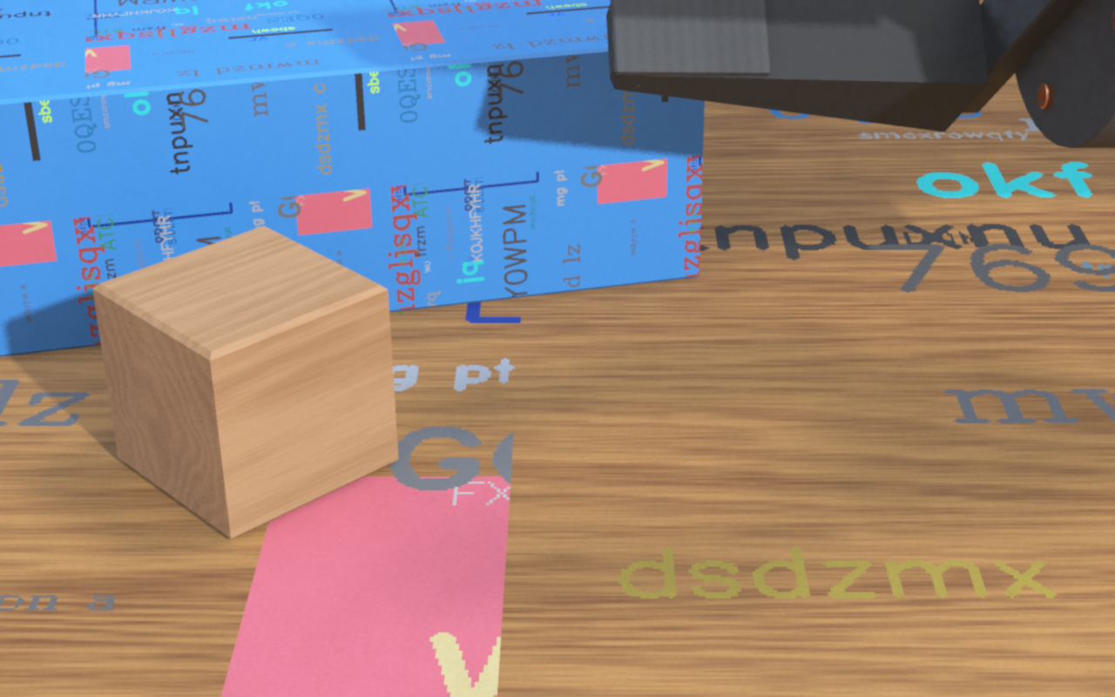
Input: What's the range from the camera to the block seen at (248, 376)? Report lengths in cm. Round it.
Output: About 32 cm.
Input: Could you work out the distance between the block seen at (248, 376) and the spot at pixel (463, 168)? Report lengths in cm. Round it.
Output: It comes to 10 cm.
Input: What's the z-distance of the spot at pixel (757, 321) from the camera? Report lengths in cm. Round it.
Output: 41 cm.
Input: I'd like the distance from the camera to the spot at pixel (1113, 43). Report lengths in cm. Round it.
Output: Roughly 31 cm from the viewpoint.
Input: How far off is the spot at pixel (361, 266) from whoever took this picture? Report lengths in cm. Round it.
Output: Approximately 40 cm.
